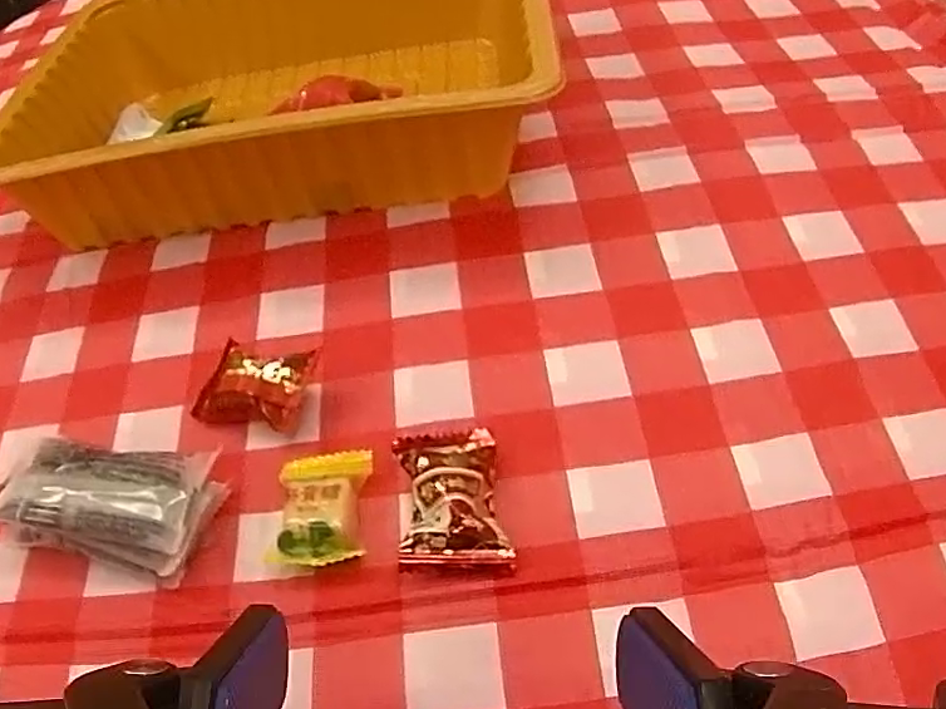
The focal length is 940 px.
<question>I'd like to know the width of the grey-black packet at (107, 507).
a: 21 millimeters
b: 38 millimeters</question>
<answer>b</answer>
